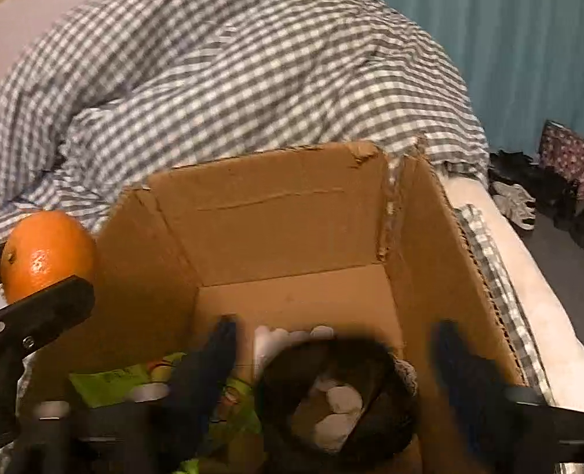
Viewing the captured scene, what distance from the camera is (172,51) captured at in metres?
0.417

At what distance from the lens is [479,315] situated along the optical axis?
0.153 m

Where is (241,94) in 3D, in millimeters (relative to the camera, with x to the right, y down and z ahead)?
(-59, -159, 379)

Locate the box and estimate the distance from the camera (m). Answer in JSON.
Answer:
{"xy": [280, 212], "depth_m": 0.322}

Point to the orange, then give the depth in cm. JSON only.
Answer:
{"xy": [48, 255], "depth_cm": 12.1}

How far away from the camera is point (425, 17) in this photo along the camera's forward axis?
3.501ft

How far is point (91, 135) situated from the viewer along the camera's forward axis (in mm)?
405

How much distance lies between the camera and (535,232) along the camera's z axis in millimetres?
1175

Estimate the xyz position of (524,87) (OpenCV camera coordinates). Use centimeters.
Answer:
(100.1, -66.6, 123.0)

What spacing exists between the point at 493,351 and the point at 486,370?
0.072 m

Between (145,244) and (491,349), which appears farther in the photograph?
(145,244)

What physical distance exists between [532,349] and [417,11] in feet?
4.089

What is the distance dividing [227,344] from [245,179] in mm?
218

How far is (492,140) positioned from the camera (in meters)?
1.425

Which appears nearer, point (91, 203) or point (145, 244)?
point (145, 244)

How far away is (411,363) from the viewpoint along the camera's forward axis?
0.263 m

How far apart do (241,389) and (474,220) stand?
0.990 ft

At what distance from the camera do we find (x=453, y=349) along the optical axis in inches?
3.45

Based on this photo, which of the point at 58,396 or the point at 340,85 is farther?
the point at 340,85
